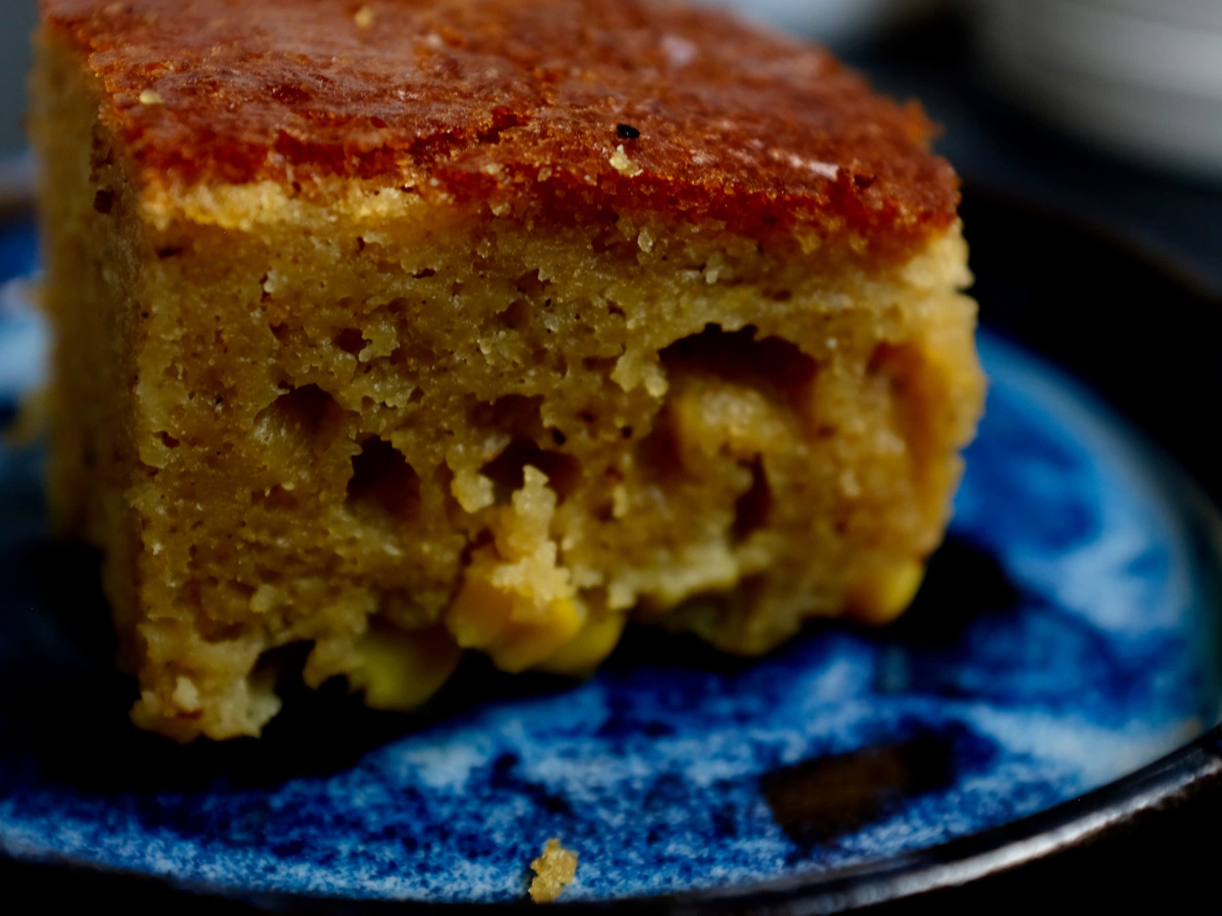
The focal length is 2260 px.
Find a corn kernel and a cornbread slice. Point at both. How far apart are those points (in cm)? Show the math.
Corn kernel: pixel (403, 665), depth: about 17.1 cm
Cornbread slice: pixel (474, 322), depth: about 16.1 cm
Difference across the image: about 2.6 cm
Depth difference = 17.1 - 16.1 = 1.0 cm
Total distance = sqrt(difference across the image^2 + depth difference^2) = sqrt(2.6^2 + 1.0^2) = 2.8 cm
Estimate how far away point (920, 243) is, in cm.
16.6
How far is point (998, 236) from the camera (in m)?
0.222
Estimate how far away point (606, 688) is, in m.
0.174
